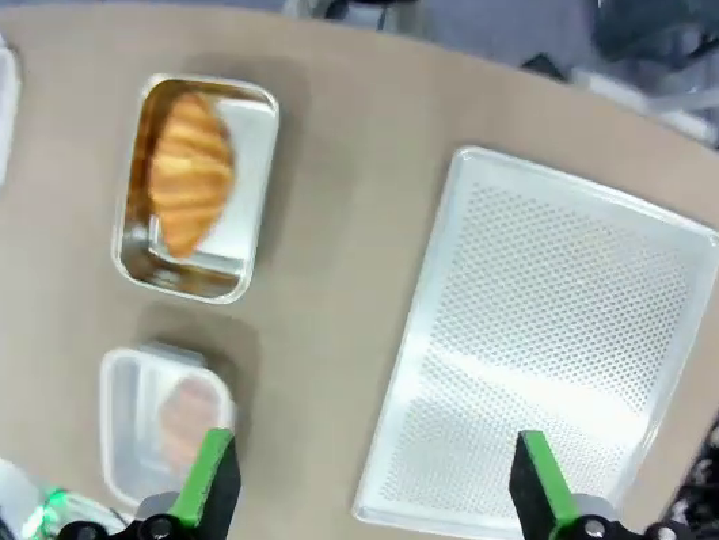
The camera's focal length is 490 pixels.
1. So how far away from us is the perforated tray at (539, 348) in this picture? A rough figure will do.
46cm from the camera.
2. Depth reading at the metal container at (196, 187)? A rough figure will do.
Its depth is about 40cm.
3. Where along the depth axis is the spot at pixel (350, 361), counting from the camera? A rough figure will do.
47cm or so.
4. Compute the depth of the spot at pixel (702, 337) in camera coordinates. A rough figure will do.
Looks like 45cm.
